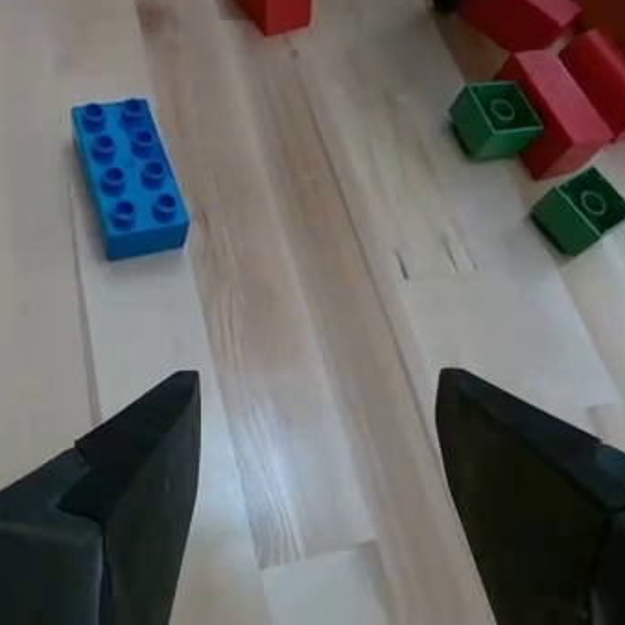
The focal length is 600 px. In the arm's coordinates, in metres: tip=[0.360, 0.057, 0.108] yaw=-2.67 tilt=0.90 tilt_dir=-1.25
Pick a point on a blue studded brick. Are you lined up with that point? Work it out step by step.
Blue studded brick: pixel (129, 176)
Going straight down, the gripper lands at: (229, 510)
Offset right in the picture ≈ -0.047 m
Offset up in the picture ≈ 0.121 m
Picture right, in the arm's axes = (cos(yaw), sin(yaw)) = (cos(-2.67), sin(-2.67)) = (-0.891, -0.454)
Picture up, in the arm's axes = (-sin(yaw), cos(yaw)) = (0.454, -0.891)
Move = offset right * picture right + offset up * picture up = -0.047 * (-0.891, -0.454) + 0.121 * (0.454, -0.891) = (0.097, -0.086) m
Target = tip + move = (0.360, 0.057) + (0.097, -0.086) = (0.457, -0.029) m
Distance to move = sqrt(0.097^2 + (-0.086)^2) = 0.130 m
Lined up (within 0.02 m)? 0.130 >= 0.02, so no
